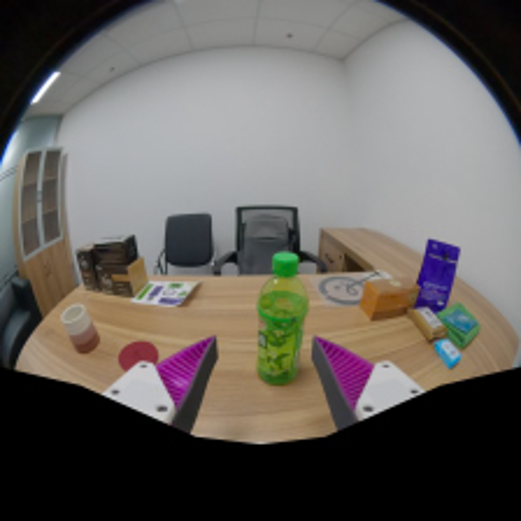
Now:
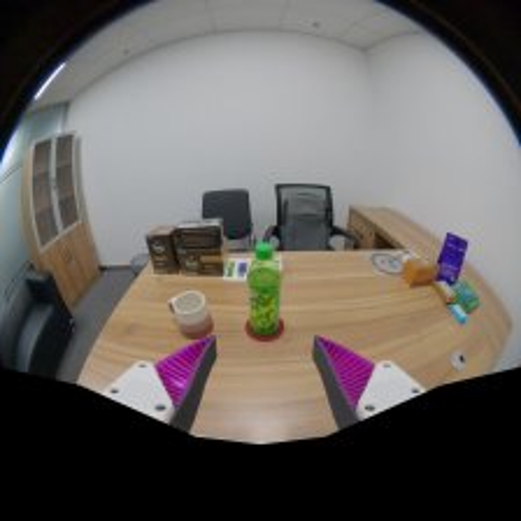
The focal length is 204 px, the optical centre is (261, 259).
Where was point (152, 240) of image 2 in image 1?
[79, 256]
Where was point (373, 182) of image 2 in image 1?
[351, 203]
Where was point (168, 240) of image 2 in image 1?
[90, 256]
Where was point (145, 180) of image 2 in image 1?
[118, 202]
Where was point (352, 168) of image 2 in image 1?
[326, 188]
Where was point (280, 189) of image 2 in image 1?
[241, 212]
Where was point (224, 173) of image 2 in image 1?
[190, 197]
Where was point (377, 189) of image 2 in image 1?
[356, 210]
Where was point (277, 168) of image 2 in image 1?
[245, 191]
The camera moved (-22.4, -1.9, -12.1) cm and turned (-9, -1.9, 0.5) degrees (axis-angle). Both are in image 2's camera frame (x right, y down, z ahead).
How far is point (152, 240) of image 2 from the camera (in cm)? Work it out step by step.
In image 1: (79, 256)
Lens distortion: too large to triangulate
Estimated depth ≈ 58.0 cm
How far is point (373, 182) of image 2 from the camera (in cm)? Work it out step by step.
In image 1: (351, 203)
Lens distortion: too large to triangulate
Estimated depth ≈ 162.2 cm
